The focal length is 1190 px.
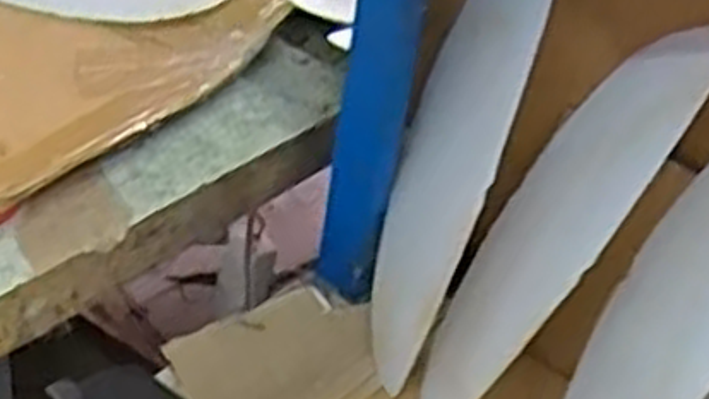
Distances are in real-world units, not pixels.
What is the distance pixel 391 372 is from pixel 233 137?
0.513 feet

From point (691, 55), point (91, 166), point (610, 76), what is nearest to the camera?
point (691, 55)

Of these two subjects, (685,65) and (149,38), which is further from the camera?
(149,38)

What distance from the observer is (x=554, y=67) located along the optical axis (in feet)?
1.857

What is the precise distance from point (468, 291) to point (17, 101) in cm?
25.3

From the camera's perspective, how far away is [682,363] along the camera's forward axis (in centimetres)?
50.8

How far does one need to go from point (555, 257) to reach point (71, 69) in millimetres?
281

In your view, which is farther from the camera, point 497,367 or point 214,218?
point 214,218

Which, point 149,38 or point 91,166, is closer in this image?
point 91,166

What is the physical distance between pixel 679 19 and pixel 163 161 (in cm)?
26.9

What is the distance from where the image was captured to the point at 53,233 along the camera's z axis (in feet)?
1.881

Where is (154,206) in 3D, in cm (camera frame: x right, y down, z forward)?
(-10.1, 0.4, 59.6)

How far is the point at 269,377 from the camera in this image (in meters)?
0.584

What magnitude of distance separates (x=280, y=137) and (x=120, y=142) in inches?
3.48

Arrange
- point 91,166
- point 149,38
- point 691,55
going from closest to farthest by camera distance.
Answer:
point 691,55 < point 91,166 < point 149,38

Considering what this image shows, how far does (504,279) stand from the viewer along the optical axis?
0.572 m

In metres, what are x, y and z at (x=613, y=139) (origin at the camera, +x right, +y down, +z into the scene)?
(0.115, -0.027, 0.533)

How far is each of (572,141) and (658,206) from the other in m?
0.054

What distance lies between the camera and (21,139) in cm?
58.8

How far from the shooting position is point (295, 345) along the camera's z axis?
1.961 ft

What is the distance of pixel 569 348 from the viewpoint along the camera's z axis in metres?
0.551

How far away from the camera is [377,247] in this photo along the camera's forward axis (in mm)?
625

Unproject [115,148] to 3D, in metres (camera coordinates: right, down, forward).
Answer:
(-0.125, -0.027, 0.613)
